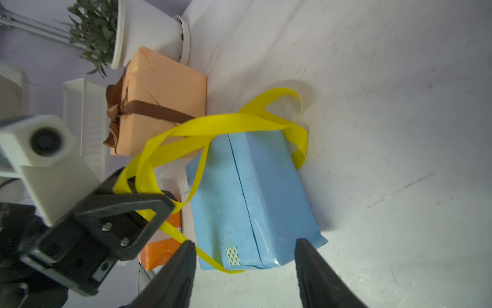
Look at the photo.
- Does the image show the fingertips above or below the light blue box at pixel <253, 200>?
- below
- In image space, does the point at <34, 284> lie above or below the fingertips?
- below
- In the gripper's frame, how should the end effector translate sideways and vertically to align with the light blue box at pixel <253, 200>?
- right 0.008 meters, down 0.021 meters
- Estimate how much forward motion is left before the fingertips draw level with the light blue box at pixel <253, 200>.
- 0.061 meters
